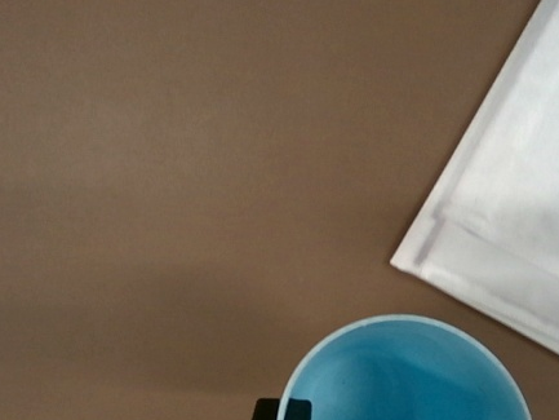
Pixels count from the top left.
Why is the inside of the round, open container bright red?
The inside of the round container is blue, not red.

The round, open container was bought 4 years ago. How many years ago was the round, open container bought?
It was bought 4 years ago.

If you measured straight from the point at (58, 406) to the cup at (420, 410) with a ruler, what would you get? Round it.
10 inches

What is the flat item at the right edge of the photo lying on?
A plain brown surface

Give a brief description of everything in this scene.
A plain brown surface fills most of the view. A flat white item that looks like folded cloth lies at the right, and a round, open blue container is partly visible at the bottom. A small black piece, probably part of the gripper, shows at the bottom edge beside the container's rim.

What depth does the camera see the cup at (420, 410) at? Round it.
8 inches

